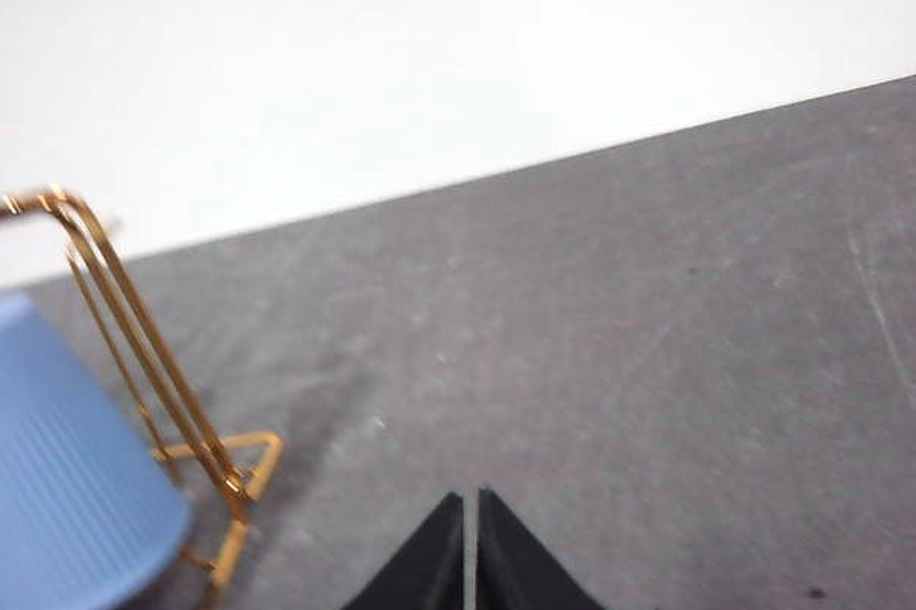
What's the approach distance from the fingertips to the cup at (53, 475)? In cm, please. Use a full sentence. In the gripper's forward direction, the gap from the tips to the cup at (53, 475) measures 10.9 cm.
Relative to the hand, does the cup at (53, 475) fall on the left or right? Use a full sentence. To bring the tool in line with the cup at (53, 475), nudge it left.
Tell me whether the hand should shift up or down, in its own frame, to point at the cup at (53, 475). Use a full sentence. In the gripper's own frame, pointing straight at the cup at (53, 475) requires the gripper to move down.
